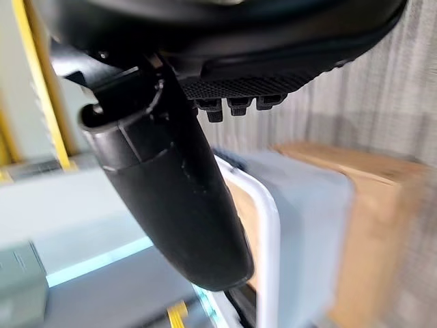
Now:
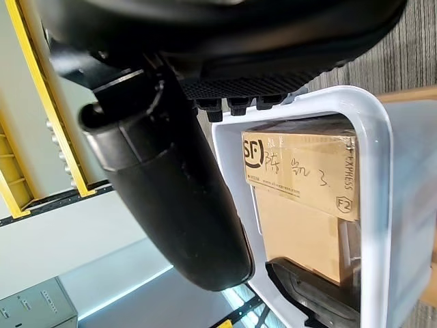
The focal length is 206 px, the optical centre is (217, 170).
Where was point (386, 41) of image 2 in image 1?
[338, 93]
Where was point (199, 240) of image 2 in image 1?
on the gripper
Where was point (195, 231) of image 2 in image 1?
on the gripper
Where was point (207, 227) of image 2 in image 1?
on the gripper
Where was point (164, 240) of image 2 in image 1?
on the gripper
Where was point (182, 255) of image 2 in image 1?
on the gripper
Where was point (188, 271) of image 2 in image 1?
on the gripper
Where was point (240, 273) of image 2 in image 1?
on the gripper
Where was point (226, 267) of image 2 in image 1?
on the gripper
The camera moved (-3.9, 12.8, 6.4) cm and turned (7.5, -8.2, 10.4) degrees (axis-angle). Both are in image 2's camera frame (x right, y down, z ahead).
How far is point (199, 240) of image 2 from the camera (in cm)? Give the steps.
In image 1: it moves with the camera, so can't triangulate
Estimated depth: about 7.8 cm
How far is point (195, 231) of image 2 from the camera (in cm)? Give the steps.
In image 1: it moves with the camera, so can't triangulate
Estimated depth: about 7.7 cm
